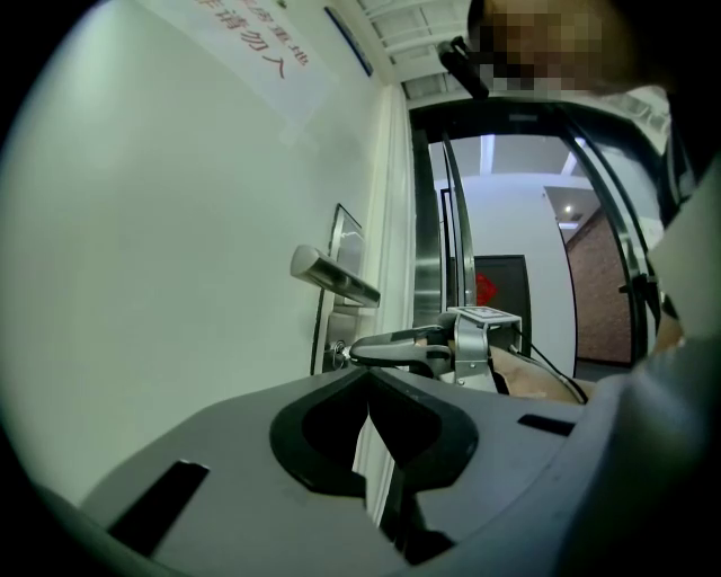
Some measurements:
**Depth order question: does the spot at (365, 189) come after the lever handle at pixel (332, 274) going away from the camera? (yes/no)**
yes

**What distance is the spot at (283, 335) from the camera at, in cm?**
15.4 centimetres

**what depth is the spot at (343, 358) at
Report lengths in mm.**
216 millimetres

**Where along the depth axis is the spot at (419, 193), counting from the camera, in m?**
0.664 metres

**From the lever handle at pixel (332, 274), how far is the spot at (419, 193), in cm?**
73.3 centimetres

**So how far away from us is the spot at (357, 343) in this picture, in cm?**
19.3 centimetres

